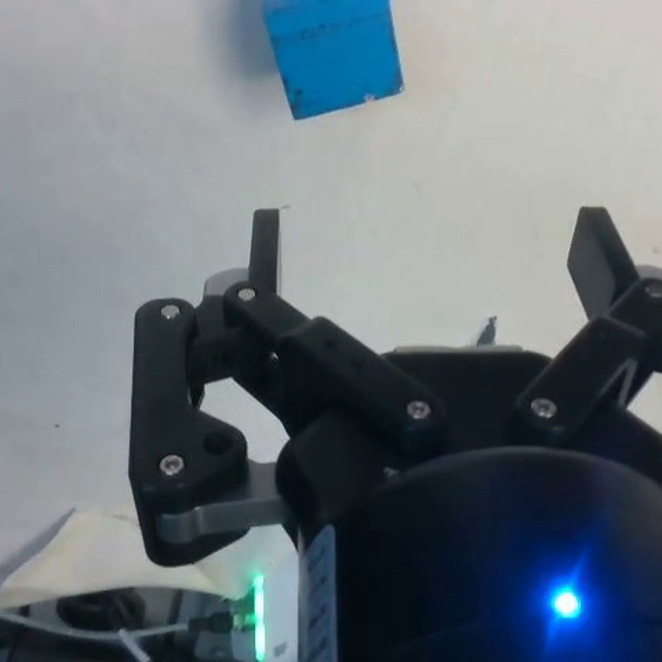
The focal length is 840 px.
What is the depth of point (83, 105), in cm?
40.6
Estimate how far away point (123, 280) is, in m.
0.478
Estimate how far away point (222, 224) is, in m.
0.458
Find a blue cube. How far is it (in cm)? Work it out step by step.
Position in the image: (331, 55)
Edge pixels: (276, 61), (395, 40)
Apparent size = sqrt((395 - 276)^2 + (61 - 40)^2) = 121 px
Physical size ≈ 4.9 cm
Distance = focal length * physical size / apparent size = 840 * 4.9 / 121 = 34.0 cm
